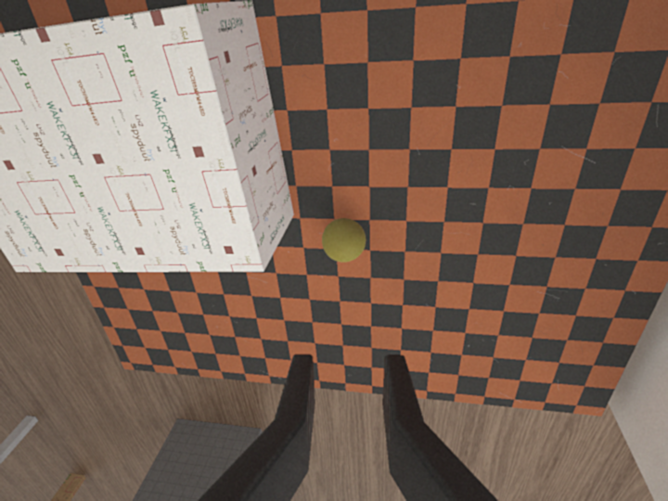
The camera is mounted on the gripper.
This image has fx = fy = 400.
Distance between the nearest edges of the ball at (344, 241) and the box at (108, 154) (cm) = 3.5cm
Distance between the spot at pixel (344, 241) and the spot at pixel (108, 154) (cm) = 20.0cm
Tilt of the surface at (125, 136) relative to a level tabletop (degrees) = 0°
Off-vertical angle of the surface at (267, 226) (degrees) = 0°
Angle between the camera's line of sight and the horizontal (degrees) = 56°
